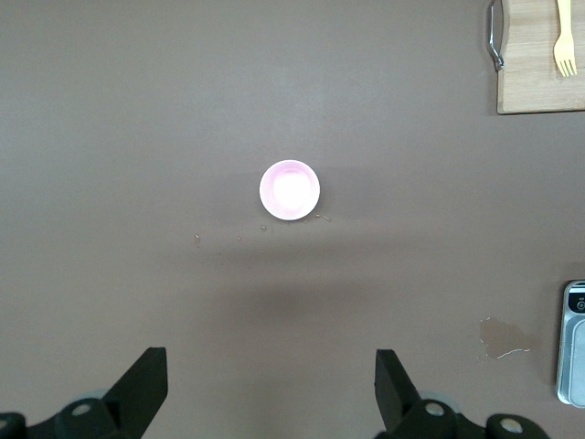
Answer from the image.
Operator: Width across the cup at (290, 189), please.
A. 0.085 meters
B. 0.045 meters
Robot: A.
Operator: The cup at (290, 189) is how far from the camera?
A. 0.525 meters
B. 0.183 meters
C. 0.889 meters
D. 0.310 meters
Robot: A.
